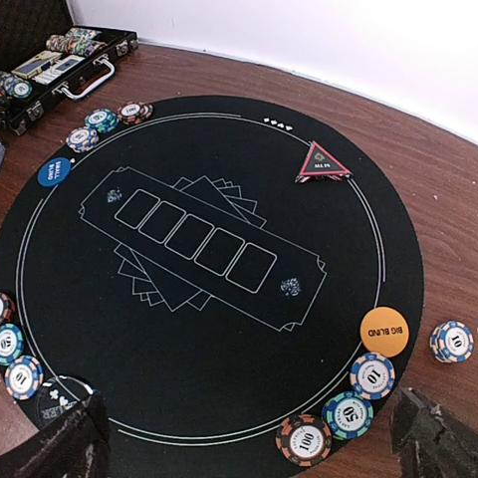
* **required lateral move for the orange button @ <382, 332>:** right
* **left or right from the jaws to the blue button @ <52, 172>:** left
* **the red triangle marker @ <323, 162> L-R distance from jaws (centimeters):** 8 to the right
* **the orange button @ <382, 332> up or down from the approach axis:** down
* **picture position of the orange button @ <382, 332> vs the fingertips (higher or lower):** higher
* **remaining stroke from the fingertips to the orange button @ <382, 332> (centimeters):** 16
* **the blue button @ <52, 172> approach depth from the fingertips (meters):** 0.32
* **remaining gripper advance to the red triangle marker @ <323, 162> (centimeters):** 32
